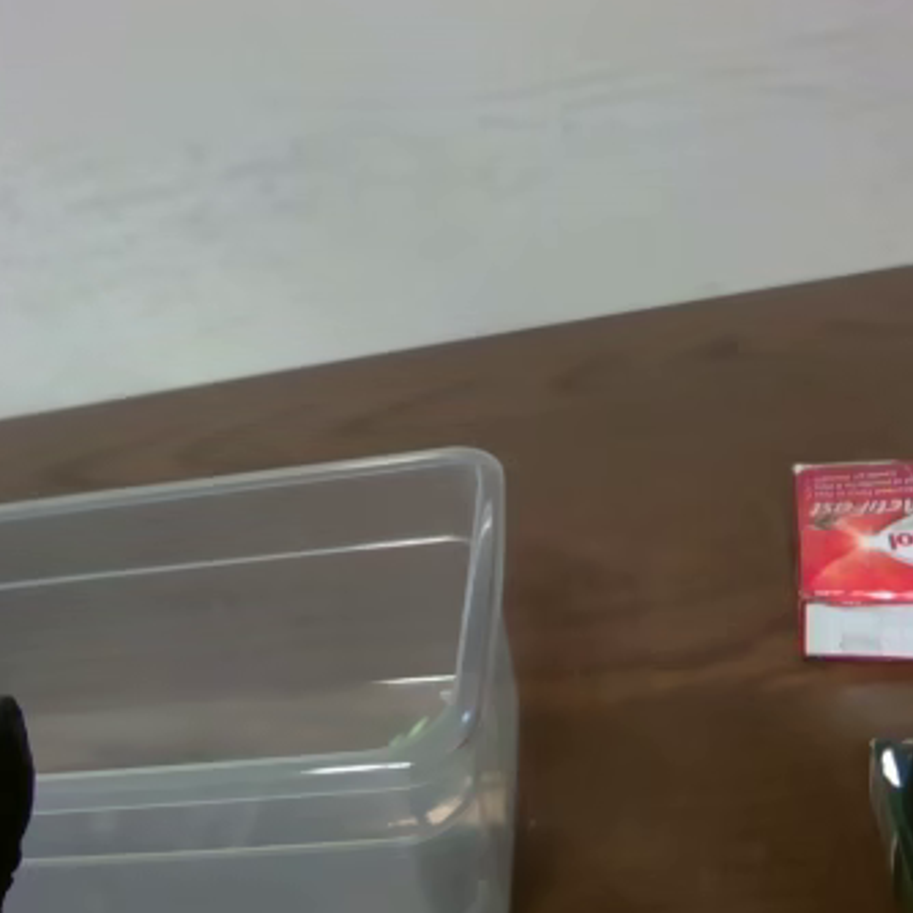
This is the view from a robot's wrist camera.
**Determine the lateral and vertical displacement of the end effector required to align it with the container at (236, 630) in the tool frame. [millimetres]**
88 millimetres to the left, then 129 millimetres down

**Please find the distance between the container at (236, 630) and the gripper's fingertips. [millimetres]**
Roughly 256 millimetres

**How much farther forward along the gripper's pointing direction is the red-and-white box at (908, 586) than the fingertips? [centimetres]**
Roughly 17.8 centimetres

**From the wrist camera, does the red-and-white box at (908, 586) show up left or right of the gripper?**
Right

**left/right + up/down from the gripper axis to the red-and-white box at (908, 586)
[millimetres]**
146 millimetres to the right, then 92 millimetres down

